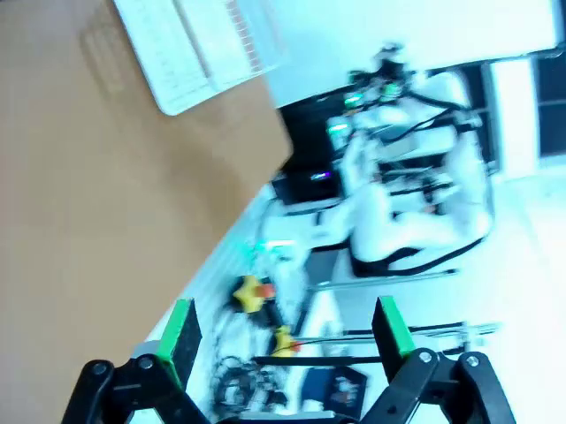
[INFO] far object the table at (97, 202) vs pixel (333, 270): pixel (333, 270)
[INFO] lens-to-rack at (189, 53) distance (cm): 64
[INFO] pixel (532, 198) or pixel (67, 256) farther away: pixel (532, 198)
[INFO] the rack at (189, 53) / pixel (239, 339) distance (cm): 73
